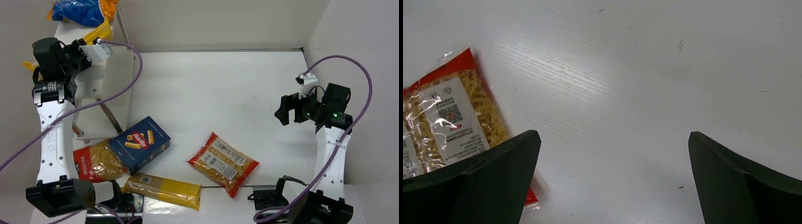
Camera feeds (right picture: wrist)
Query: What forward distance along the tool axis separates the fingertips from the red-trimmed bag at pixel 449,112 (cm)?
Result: Around 11.7cm forward.
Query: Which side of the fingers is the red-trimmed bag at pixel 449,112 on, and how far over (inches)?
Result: Looks like 8.3in to the left.
